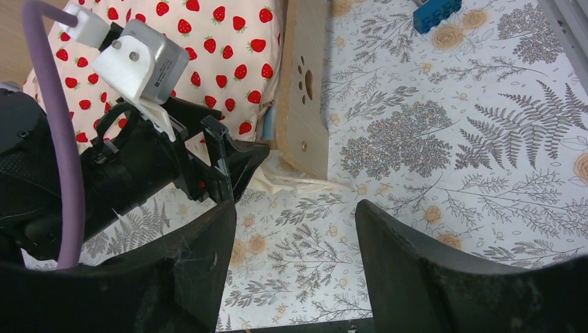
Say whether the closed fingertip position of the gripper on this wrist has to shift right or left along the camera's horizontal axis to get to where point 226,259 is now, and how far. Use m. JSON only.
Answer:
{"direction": "left", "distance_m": 0.029}

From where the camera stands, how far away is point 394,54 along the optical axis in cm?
44.0

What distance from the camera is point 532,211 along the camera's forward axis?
0.333 m

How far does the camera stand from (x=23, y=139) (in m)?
0.152

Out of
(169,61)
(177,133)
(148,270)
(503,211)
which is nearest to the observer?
(148,270)

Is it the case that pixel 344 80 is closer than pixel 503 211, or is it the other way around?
pixel 503 211

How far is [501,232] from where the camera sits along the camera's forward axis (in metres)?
0.340

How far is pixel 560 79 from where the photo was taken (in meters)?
0.354

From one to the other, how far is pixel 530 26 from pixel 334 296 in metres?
0.431

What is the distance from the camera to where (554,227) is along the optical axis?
1.060 feet

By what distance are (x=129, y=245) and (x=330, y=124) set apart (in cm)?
42.3

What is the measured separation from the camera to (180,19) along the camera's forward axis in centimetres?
35.9

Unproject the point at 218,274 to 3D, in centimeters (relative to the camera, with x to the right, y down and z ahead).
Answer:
(-3.0, 4.1, 11.6)

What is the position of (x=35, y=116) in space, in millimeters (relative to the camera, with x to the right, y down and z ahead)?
(-139, -29, 158)

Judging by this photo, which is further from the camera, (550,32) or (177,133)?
(550,32)

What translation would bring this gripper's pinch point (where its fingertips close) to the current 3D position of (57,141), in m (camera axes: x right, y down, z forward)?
(-0.125, -0.033, 0.006)

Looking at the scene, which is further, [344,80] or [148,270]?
[344,80]

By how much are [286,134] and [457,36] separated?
0.297 m

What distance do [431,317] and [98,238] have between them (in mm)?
669

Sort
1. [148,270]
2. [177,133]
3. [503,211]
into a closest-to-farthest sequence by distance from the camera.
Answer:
[148,270], [177,133], [503,211]

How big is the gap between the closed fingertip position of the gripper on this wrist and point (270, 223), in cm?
31.0

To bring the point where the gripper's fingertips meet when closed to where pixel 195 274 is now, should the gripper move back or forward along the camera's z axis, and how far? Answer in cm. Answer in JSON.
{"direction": "back", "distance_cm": 5.8}

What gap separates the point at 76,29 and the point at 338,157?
0.327 meters

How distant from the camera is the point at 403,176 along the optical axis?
1.295ft

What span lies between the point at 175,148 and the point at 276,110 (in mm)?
155

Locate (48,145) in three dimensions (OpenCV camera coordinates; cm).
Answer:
(-13.7, -1.4, 16.4)

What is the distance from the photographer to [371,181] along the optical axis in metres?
0.409
